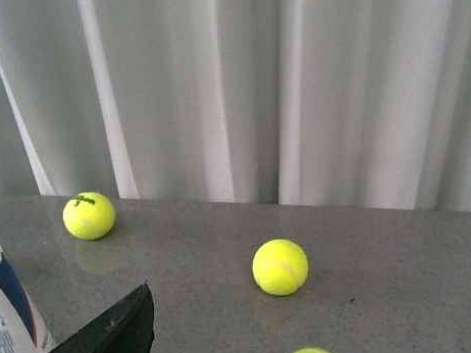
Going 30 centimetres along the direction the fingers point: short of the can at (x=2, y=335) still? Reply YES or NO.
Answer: NO
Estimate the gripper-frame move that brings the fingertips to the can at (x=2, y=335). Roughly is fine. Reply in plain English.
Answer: The fingertips will meet the can at (x=2, y=335) after a gripper-frame move of 21 centimetres to the left, 15 centimetres down and 12 centimetres forward.
